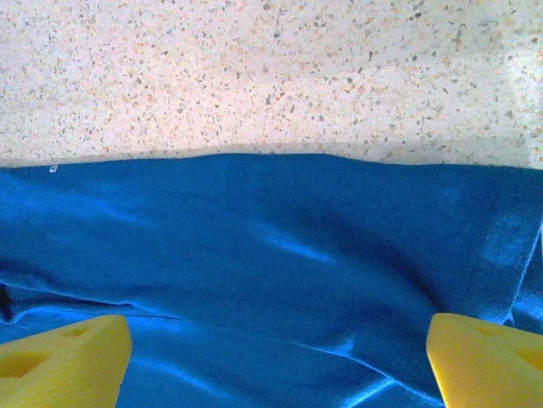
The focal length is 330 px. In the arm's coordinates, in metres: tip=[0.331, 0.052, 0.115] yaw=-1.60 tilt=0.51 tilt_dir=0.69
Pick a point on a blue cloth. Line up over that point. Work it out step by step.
Blue cloth: pixel (274, 280)
Going straight down, the gripper lands at: (337, 256)
Error right in the picture ~ -0.038 m
Error up in the picture ~ -0.019 m
Picture right, in the arm's axes = (cos(yaw), sin(yaw)) = (cos(-1.60), sin(-1.60)) = (-0.029, -1.000)
Picture up, in the arm's axes = (-sin(yaw), cos(yaw)) = (1.000, -0.029)
Move = error right * picture right + error up * picture up = -0.038 * (-0.029, -1.000) + (-0.019) * (1.000, -0.029) = (-0.018, 0.039) m
Goal = tip + move = (0.331, 0.052) + (-0.018, 0.039) = (0.313, 0.091) m
Length of the move = sqrt((-0.018)**2 + 0.039**2) = 0.043 m
Already lined up (within 0.02 m)? 0.043 >= 0.02, so no
